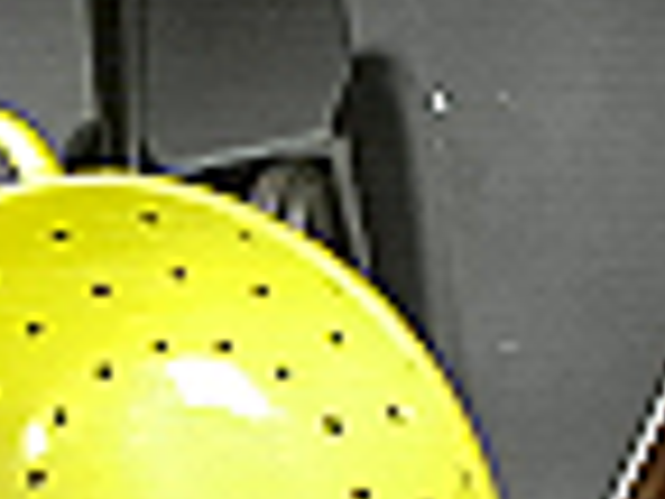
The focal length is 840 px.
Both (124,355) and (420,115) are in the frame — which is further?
(420,115)

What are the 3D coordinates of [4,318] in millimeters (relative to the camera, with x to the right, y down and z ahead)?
(-54, 11, 139)

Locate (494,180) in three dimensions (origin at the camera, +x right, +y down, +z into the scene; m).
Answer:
(0.081, -0.035, 0.416)

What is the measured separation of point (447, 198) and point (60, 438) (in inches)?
11.91

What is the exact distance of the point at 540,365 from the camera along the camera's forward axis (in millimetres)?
400

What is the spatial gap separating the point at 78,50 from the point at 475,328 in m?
0.34

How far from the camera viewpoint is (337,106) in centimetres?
45.0

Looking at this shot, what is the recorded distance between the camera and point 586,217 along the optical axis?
0.40 m

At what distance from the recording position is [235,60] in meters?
0.54

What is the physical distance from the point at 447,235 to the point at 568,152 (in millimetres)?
72

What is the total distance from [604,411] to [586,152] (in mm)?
122

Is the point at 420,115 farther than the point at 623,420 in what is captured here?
Yes

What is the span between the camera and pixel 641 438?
37.6cm

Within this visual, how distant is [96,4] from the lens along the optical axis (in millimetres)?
575

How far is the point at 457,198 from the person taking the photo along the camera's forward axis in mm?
423

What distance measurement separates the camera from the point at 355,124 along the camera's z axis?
435 millimetres

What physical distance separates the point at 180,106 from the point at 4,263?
17.29 inches

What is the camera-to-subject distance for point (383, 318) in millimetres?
130

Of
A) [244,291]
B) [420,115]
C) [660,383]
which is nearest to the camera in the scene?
[244,291]

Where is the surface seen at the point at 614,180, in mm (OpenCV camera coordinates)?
(134, -33, 393)

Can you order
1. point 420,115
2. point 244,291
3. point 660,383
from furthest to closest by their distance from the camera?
point 420,115 > point 660,383 > point 244,291

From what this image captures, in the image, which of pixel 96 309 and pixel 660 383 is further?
pixel 660 383

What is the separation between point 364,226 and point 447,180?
4.9 cm
